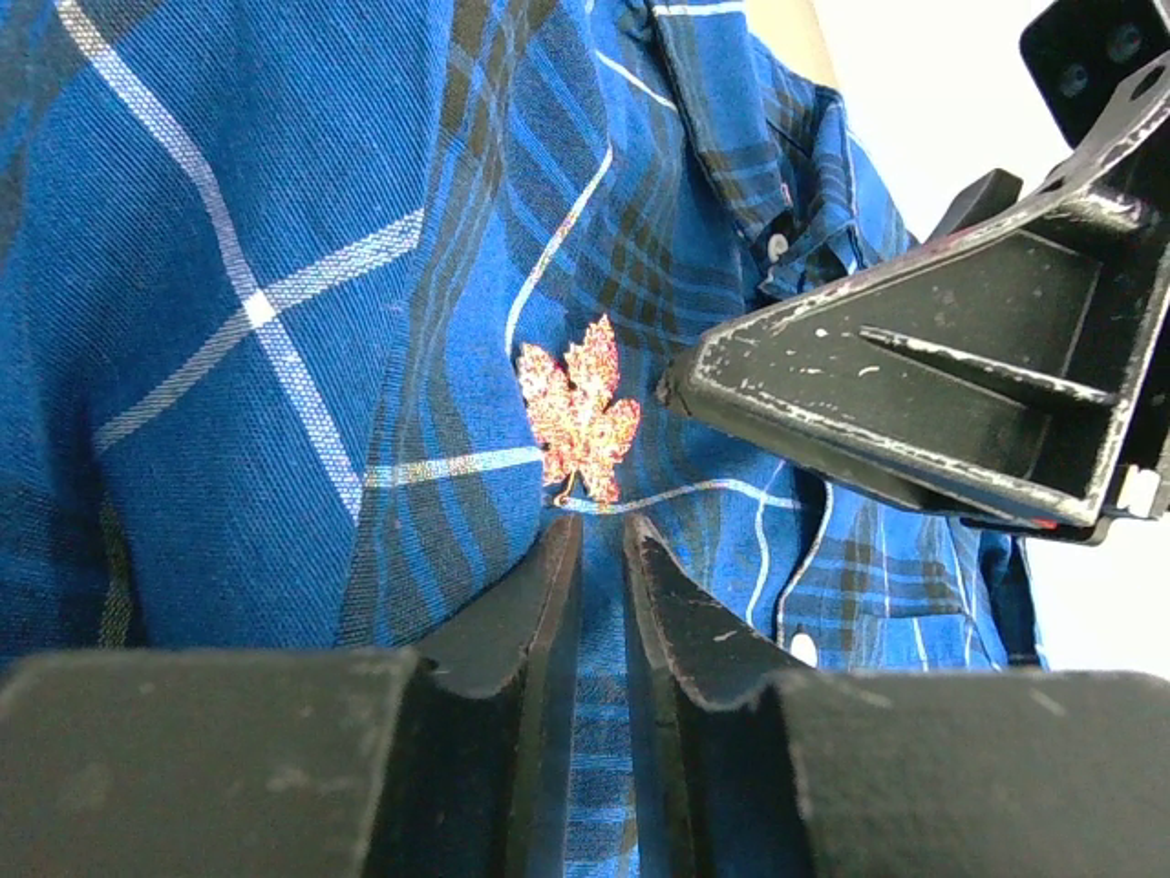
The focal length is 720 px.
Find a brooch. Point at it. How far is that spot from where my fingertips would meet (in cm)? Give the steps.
Where the fingertips would meet: at (598, 532), depth ~ 14.9 cm
Brooch: at (582, 417), depth ~ 16.2 cm
Forward = object depth - fingertip depth = 16.2 - 14.9 = 1.3 cm
Right of the fingertips ~ -0.4 cm
Down from the fingertips ~ -2.4 cm
Distance = sqrt(forward**2 + right**2 + down**2) = sqrt(1.3**2 + (-0.4)**2 + (-2.4)**2) = 2.8 cm
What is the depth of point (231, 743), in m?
0.031
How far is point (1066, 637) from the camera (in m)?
0.471
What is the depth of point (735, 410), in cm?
15.3
